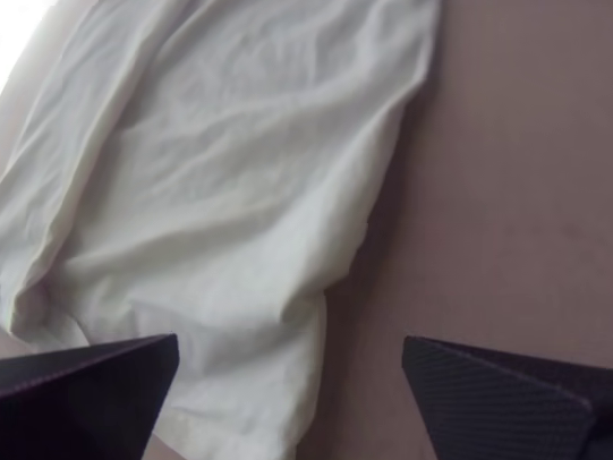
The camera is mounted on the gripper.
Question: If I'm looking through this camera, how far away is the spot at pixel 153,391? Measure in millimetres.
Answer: 88

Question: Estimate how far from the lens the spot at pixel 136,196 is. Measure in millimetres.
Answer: 224

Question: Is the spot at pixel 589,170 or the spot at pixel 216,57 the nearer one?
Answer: spot at pixel 589,170

